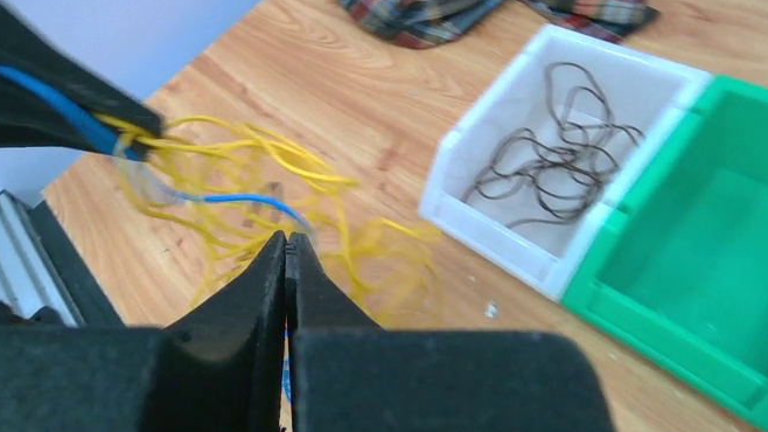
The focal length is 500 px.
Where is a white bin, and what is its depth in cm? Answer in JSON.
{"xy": [654, 86], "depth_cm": 35.8}
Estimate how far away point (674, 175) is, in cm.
38.1
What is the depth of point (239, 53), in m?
0.635
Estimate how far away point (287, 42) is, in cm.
61.7
